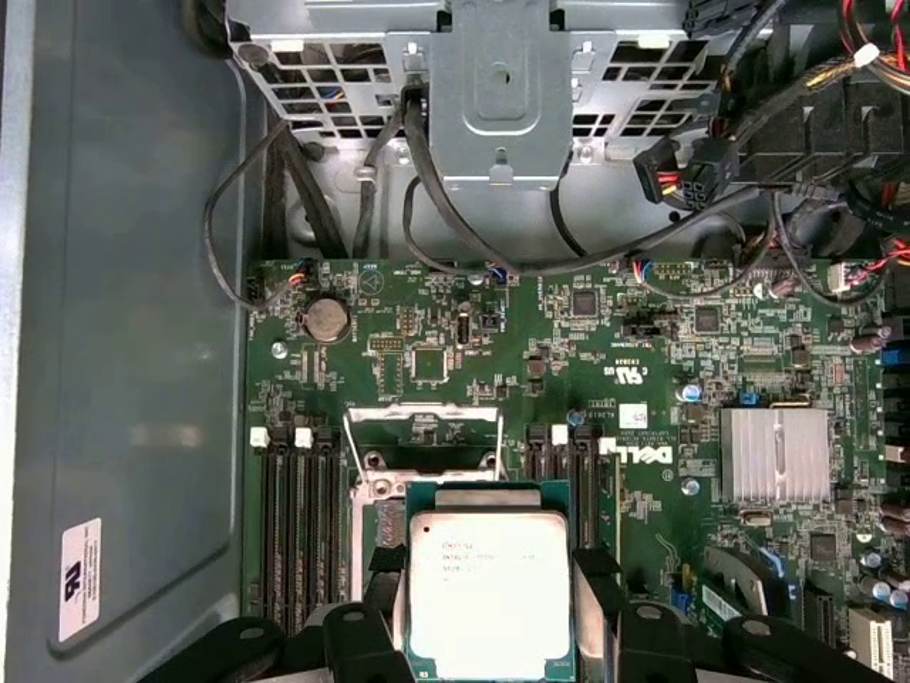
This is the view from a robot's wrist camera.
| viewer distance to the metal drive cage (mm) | 191 |
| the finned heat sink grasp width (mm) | 46 |
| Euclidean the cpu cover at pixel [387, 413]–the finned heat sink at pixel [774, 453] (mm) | 177 |
